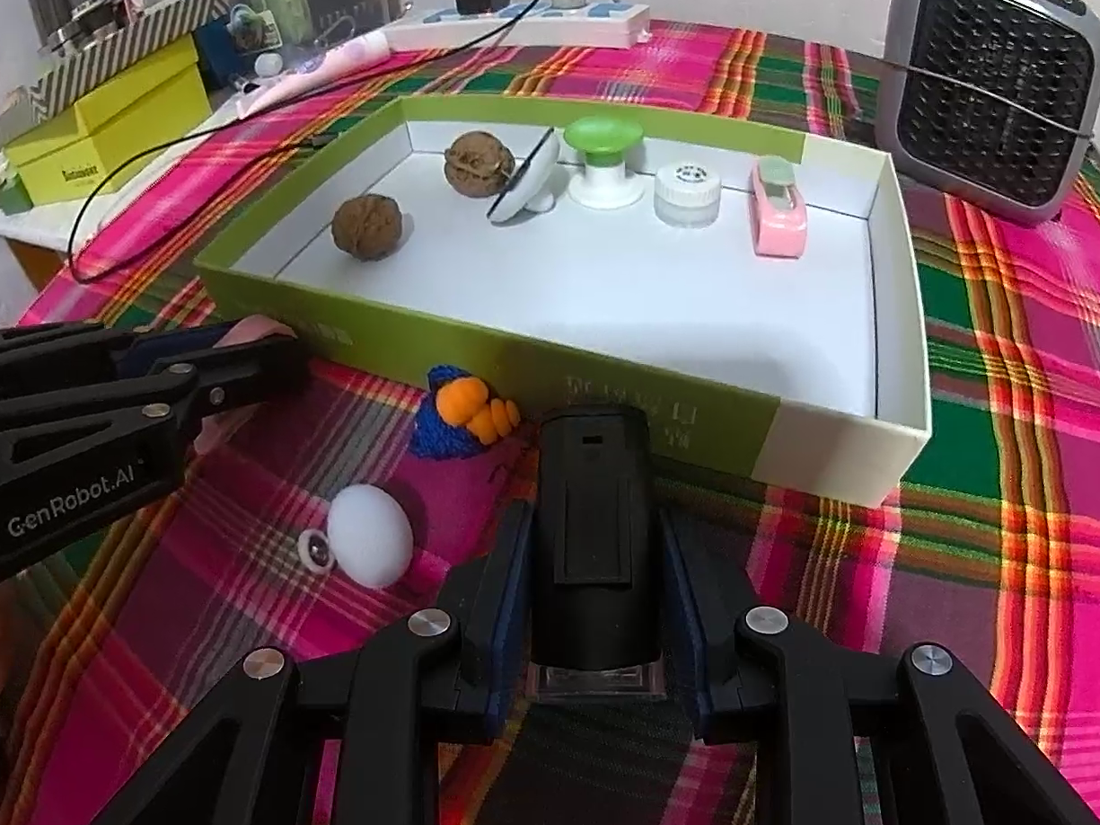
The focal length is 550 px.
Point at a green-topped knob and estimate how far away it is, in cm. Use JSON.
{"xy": [602, 160], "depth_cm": 21.0}
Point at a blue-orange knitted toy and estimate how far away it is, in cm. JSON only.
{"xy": [464, 415], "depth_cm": 13.9}
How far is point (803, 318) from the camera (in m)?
0.179
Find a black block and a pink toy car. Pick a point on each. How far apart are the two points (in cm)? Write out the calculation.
Black block: pixel (594, 520), depth ~ 10.7 cm
Pink toy car: pixel (778, 213), depth ~ 18.7 cm
Gap in the image plane ~ 11.1 cm
Depth gap = 18.7 - 10.7 = 8.0 cm
Distance = sqrt(gap in the image plane**2 + depth gap**2) = sqrt(11.1**2 + 8.0**2) = 13.7 cm
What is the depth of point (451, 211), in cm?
23.1
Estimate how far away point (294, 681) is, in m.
0.063
